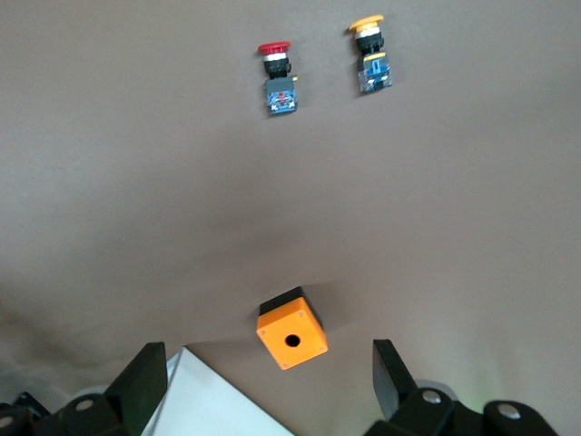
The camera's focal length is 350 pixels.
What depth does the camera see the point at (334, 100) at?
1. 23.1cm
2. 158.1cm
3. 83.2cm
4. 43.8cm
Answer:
4
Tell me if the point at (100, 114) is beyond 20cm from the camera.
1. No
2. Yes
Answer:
2
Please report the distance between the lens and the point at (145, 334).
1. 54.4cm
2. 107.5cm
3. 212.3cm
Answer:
1
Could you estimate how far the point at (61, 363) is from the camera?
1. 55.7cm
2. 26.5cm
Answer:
1
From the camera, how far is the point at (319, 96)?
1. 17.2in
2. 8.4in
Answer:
1
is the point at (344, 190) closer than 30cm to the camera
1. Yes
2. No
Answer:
2
